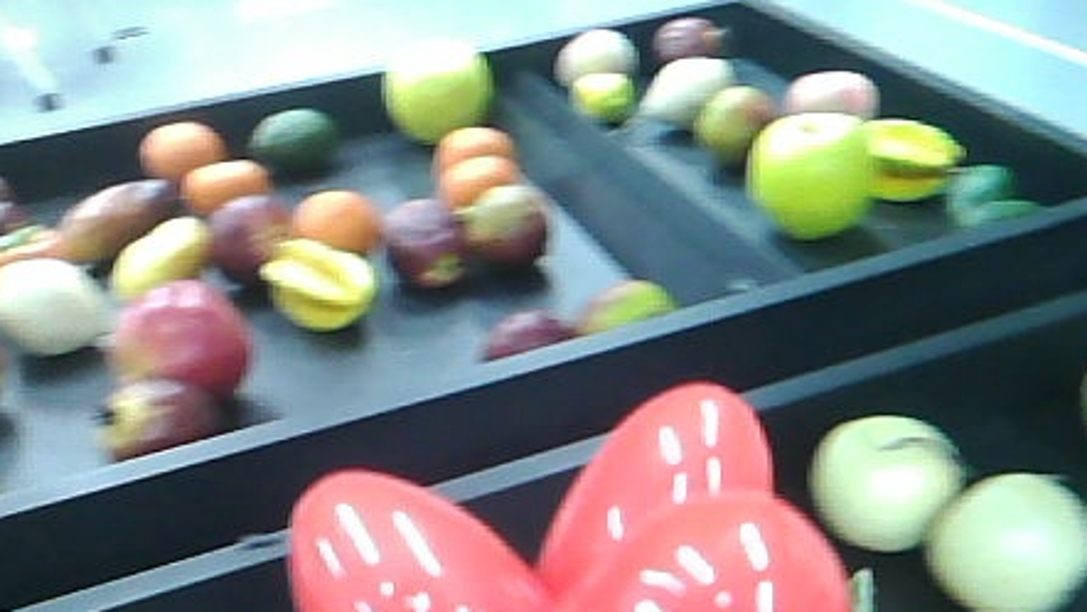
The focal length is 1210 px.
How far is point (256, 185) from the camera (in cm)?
122.1
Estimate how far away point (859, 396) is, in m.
0.80
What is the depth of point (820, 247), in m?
1.09
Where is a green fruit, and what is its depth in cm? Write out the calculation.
Position in the image: (293, 141)
Edge pixels: (249, 141), (340, 141)
Span in pixels = 340 - 249 = 91 px
Real span ~ 9.7 cm
Depth = focal length * real span / span in pixels = 1210 * 9.7 / 91 = 129.0 cm
